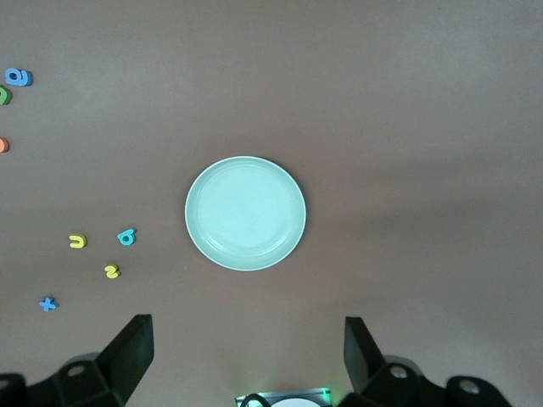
For this image, determine the depth of the spot at pixel x=510, y=376. In centimeters, please.
The depth is 66.4 cm.
For this image, determine the depth of the spot at pixel x=219, y=114. In centimeters, please.
The depth is 51.8 cm.
For this image, determine the depth of the spot at pixel x=178, y=331. In centimeters, please.
The depth is 63.3 cm.
For this image, determine the depth of the spot at pixel x=355, y=85. In centimeters, please.
The depth is 50.5 cm.
